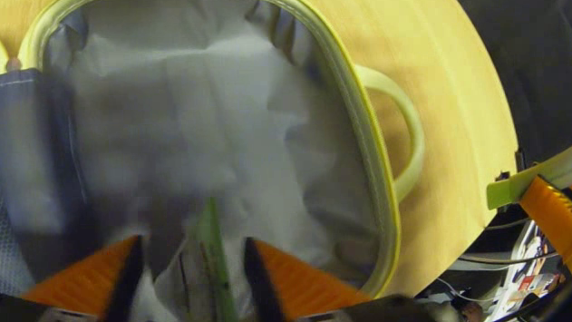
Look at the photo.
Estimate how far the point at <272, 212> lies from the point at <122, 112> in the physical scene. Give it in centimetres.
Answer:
Approximately 14.0 centimetres.
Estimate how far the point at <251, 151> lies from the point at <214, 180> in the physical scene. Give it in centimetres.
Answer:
Approximately 3.9 centimetres.
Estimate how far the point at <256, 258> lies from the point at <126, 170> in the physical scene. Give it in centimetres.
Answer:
Approximately 11.6 centimetres.
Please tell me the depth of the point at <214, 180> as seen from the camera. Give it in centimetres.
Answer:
Approximately 20.4 centimetres.
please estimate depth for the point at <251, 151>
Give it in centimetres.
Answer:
Approximately 22.2 centimetres.
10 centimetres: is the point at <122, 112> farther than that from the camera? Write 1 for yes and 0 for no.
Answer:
1
